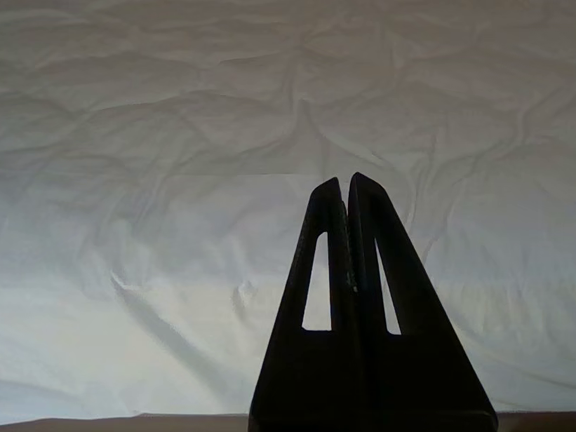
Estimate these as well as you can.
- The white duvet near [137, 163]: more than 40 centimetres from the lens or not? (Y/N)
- Y
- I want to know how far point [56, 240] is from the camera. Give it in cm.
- Approximately 47.9 centimetres
